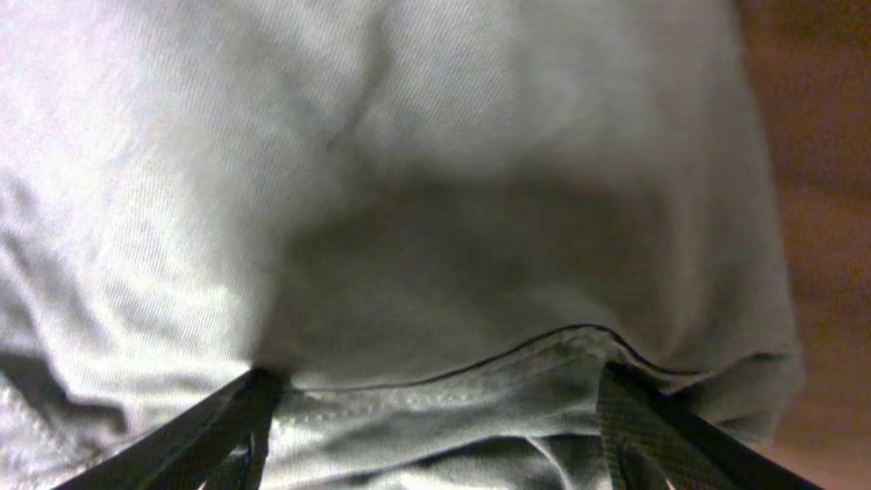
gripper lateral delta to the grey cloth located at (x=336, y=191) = left by 20 millimeters
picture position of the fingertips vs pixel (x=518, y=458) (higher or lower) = higher
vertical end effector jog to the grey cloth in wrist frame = up by 42 millimeters
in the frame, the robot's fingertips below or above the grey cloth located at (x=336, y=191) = below
